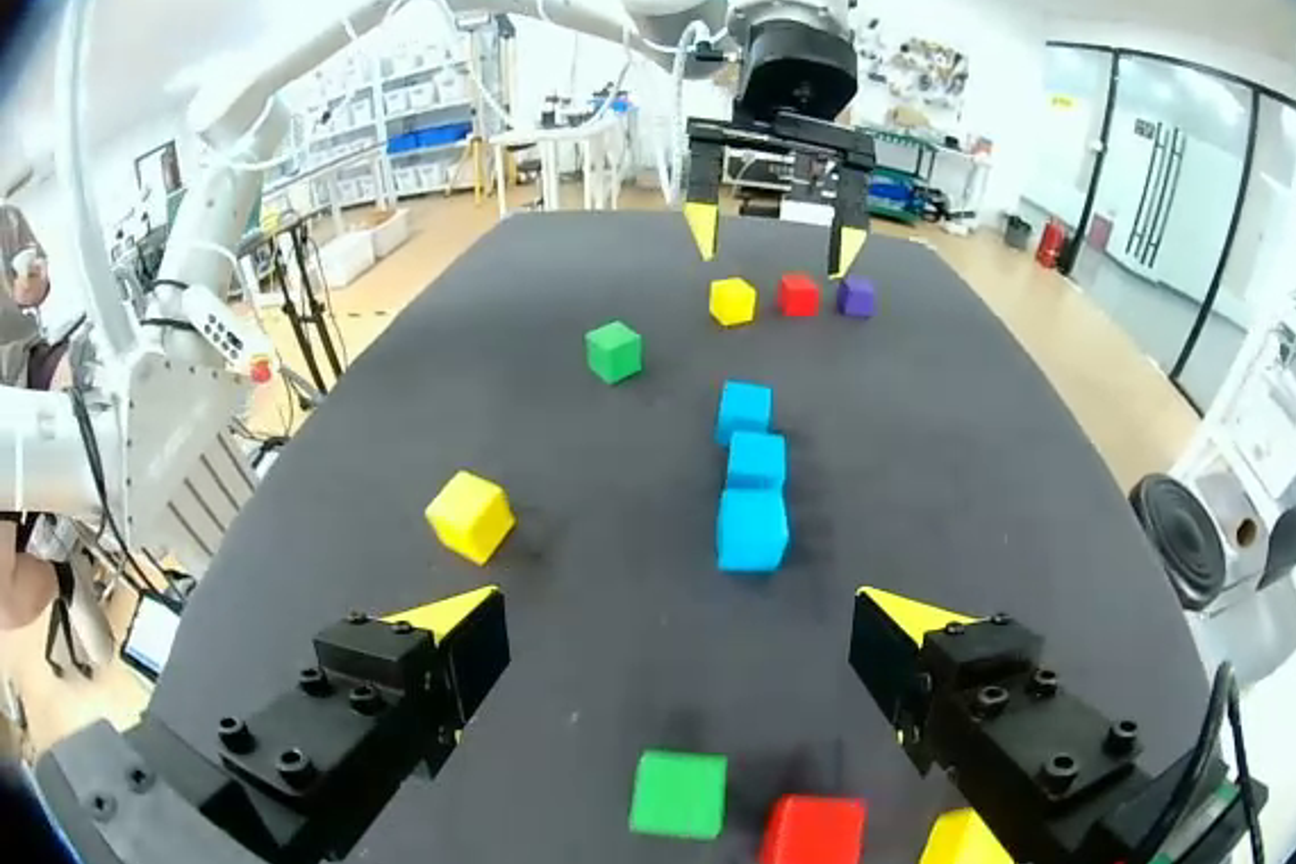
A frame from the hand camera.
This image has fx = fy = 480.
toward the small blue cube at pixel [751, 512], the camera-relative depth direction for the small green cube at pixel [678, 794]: farther
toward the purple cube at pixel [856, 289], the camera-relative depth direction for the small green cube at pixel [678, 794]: farther
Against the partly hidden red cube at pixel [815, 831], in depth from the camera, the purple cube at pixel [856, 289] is farther.
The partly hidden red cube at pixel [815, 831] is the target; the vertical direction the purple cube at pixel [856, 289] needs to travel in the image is down.
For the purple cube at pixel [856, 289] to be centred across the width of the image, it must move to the left.
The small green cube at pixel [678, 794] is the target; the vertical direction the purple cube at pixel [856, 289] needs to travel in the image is down.
